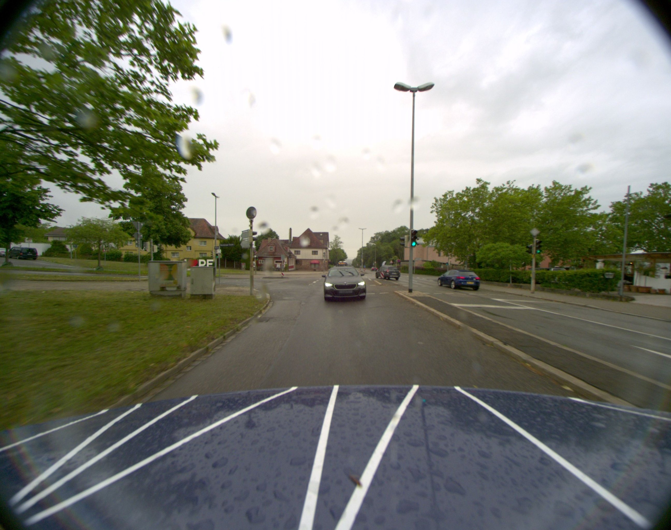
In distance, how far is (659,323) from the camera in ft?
26.1

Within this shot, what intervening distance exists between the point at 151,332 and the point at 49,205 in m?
21.4

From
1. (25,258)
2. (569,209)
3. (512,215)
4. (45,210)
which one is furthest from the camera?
(25,258)

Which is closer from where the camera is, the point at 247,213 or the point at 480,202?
the point at 247,213

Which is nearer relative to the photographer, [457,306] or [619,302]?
[457,306]

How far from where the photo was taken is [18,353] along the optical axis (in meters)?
3.84

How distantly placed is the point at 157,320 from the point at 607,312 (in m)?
16.3

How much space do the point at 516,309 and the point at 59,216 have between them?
96.1ft

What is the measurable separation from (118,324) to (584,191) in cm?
3758

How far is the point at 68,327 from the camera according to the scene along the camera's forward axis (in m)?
5.15

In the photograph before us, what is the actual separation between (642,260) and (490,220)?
13.4 meters

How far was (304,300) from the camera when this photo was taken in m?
11.7

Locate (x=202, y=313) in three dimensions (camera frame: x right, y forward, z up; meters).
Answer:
(-4.26, 7.43, -1.44)

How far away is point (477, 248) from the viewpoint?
24.3m

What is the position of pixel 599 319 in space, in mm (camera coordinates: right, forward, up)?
(9349, 8371, -1854)

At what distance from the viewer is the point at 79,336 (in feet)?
15.5

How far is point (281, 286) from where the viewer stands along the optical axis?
740 inches

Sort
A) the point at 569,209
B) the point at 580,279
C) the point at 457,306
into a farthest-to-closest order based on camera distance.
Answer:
the point at 569,209, the point at 580,279, the point at 457,306

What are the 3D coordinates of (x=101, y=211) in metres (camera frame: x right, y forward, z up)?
(-5.68, 5.68, 1.36)

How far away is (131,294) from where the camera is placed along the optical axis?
396 inches

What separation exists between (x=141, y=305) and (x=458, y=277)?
56.4 feet

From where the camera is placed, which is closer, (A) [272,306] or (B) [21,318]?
(B) [21,318]

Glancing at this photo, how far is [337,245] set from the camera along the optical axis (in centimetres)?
7907
